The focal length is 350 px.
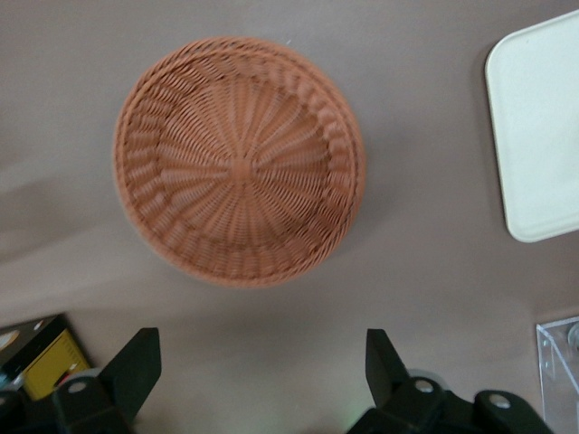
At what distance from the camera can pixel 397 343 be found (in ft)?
1.803

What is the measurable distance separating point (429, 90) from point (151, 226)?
38.0 cm

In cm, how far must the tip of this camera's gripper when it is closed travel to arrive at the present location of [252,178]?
31.0

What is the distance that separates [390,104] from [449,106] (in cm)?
7.2

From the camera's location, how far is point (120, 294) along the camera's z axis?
0.530m

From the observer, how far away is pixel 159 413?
0.613 metres

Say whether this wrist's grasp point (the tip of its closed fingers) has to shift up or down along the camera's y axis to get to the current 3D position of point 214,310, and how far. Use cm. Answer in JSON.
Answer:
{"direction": "down", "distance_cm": 8.4}

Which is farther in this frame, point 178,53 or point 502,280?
point 502,280

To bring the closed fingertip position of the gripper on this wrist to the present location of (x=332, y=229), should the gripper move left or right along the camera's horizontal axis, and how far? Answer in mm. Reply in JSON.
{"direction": "right", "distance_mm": 62}

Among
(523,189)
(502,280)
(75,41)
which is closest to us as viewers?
(75,41)

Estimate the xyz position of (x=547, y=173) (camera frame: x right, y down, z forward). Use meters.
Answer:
(0.330, -0.063, 0.450)

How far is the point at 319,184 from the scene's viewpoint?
0.451 meters

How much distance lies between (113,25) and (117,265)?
0.315m

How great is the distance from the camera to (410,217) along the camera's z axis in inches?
18.77

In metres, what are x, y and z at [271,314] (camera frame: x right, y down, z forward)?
(-0.031, 0.141, 0.536)

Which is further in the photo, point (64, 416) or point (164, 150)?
point (164, 150)

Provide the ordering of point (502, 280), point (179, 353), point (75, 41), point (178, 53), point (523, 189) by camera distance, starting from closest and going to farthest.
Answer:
point (178, 53) → point (75, 41) → point (523, 189) → point (502, 280) → point (179, 353)

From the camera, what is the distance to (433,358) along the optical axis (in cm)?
55.9

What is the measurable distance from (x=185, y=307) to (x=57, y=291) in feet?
0.645

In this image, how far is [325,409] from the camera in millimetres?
601

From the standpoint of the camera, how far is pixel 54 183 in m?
0.471

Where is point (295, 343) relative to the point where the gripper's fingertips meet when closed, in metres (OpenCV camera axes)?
(0.017, 0.140, 0.391)

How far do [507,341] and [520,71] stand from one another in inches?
15.48

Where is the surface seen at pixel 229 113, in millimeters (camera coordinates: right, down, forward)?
(-76, -131, 423)

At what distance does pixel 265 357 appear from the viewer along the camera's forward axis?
1.855ft

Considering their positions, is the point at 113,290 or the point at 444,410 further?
the point at 113,290

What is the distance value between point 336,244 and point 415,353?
0.264m
